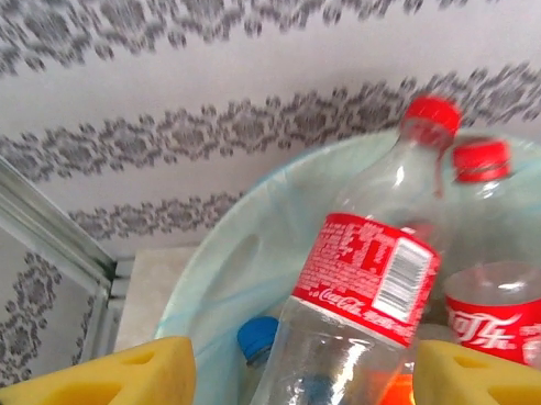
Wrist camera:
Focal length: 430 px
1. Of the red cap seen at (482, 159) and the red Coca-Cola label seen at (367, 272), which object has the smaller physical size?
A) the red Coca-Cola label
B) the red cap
B
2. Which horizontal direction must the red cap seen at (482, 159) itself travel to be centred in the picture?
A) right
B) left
B
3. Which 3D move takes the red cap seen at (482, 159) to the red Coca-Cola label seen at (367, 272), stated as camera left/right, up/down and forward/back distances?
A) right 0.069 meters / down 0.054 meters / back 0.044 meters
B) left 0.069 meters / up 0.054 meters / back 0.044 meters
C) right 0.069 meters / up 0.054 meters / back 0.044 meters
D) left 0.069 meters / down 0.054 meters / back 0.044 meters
D
